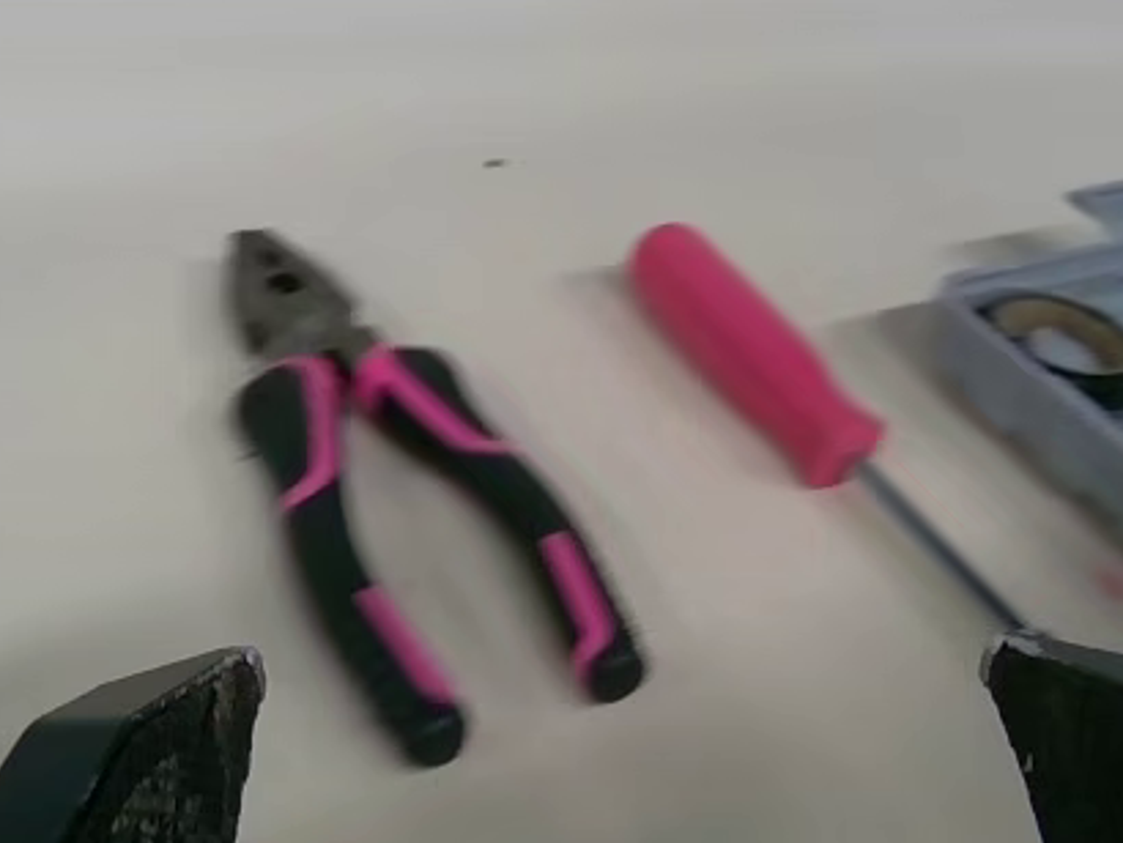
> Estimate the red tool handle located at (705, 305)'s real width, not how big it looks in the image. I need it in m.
0.022
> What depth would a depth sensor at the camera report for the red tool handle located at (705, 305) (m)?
0.254
